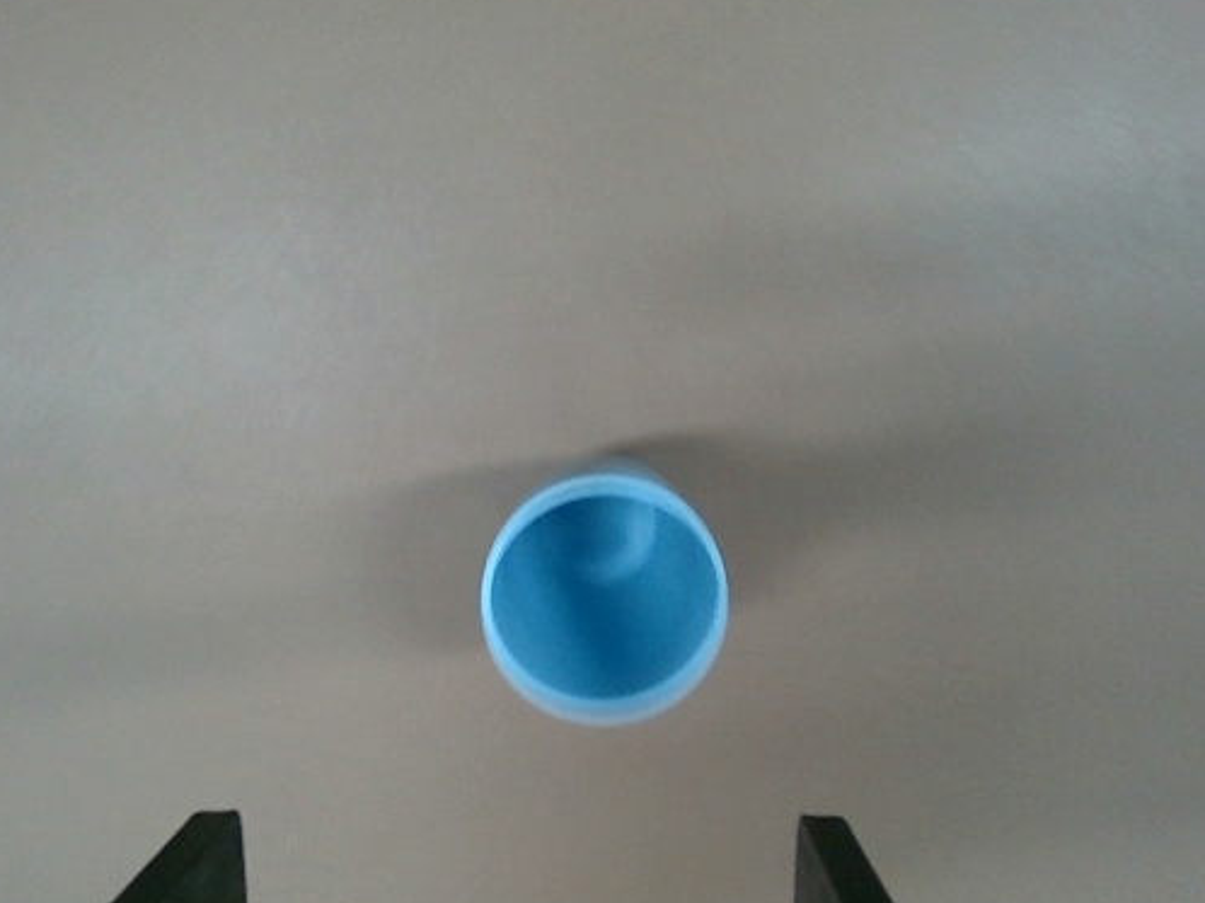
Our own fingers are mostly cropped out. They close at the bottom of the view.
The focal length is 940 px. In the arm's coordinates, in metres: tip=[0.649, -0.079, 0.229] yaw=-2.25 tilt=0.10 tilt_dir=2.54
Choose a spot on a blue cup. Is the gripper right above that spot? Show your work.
Blue cup: pixel (606, 577)
Where the gripper would land: (548, 568)
Gap right in the image ~ 0.023 m
Gap up in the image ~ -0.008 m
Image right, in the arm's axes = (cos(yaw), sin(yaw)) = (cos(-2.25), sin(-2.25)) = (-0.628, -0.778)
Image up, in the arm's axes = (-sin(yaw), cos(yaw)) = (0.778, -0.628)
Move = gap right * image right + gap up * image up = 0.023 * (-0.628, -0.778) + (-0.008) * (0.778, -0.628) = (-0.021, -0.013) m
Goal = tip + move = (0.649, -0.079) + (-0.021, -0.013) = (0.628, -0.092) m
Distance to move = sqrt((-0.021)**2 + (-0.013)**2) = 0.025 m
Lined up (within 0.02 m)? 0.025 >= 0.02, so no
